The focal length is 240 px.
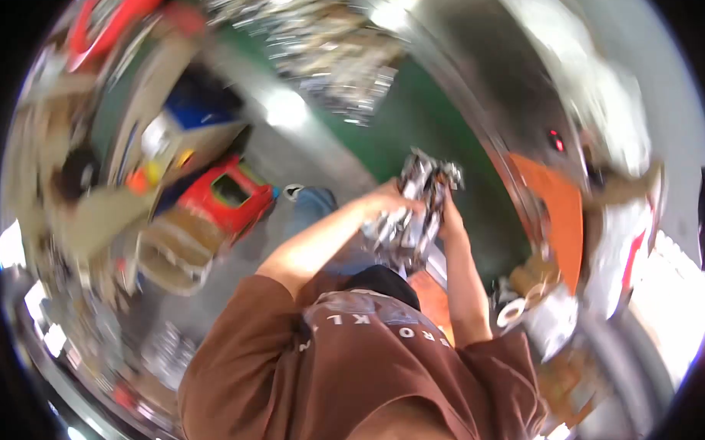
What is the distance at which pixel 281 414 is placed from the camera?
125mm

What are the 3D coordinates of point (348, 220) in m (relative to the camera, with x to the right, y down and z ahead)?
(-0.008, 0.000, 0.426)

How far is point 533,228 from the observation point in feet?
2.331

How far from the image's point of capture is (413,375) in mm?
166

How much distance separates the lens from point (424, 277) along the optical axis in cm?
77.0

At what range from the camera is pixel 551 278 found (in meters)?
0.652

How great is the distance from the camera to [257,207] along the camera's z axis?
106.1 centimetres

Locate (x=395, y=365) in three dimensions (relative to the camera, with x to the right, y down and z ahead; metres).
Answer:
(0.036, 0.124, 0.170)

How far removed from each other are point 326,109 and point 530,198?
719 millimetres

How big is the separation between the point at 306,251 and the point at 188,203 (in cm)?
73.6

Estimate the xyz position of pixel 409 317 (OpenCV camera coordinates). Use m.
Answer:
(0.073, 0.125, 0.277)

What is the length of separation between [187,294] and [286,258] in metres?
0.583

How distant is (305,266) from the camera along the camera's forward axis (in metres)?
0.357

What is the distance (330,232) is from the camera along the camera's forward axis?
41.1cm

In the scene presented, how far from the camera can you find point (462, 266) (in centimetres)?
45.4
